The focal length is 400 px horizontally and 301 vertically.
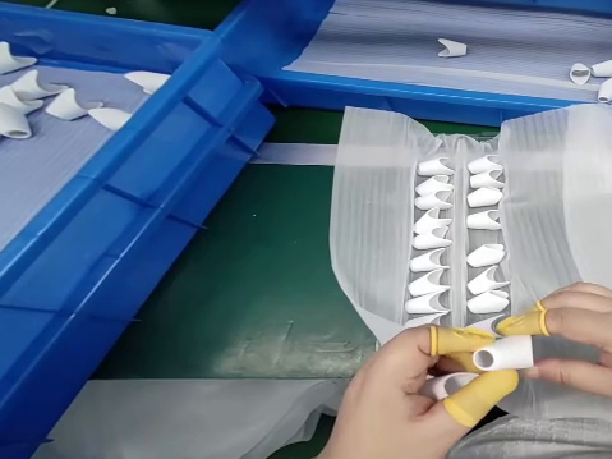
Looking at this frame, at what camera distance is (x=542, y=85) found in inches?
19.00

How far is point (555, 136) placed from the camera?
14.50 inches

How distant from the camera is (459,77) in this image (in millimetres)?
536

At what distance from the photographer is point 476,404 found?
195 mm

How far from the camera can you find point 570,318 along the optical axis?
18.3 centimetres

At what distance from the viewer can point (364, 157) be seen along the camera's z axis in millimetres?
447

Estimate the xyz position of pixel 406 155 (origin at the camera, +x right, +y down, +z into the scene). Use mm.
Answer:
(99, -108, 452)

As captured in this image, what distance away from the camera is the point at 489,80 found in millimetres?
513

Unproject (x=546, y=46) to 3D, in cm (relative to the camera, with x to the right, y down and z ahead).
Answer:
(32.6, -37.4, 52.8)

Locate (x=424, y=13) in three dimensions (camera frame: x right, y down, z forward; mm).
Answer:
(171, -460, 652)

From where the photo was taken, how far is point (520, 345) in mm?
203

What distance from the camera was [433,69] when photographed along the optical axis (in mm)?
563
